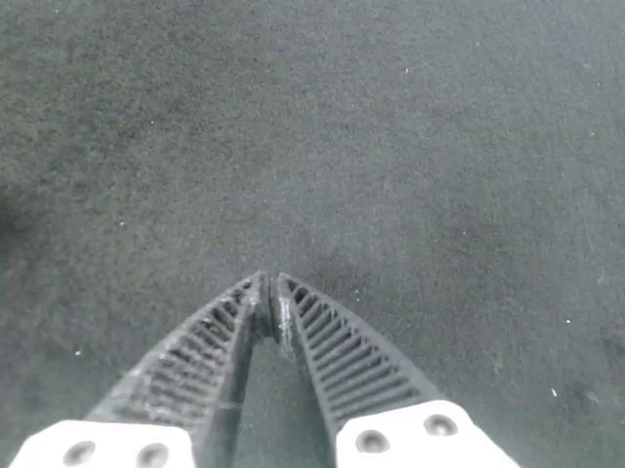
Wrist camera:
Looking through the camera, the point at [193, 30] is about 20.4 cm away.
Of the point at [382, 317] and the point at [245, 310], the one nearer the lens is the point at [245, 310].
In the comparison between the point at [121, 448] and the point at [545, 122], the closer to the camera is the point at [121, 448].
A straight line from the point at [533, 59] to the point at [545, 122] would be 4.0 cm long.
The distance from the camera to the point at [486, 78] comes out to 23.3 cm.
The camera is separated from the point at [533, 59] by 24.4 cm.
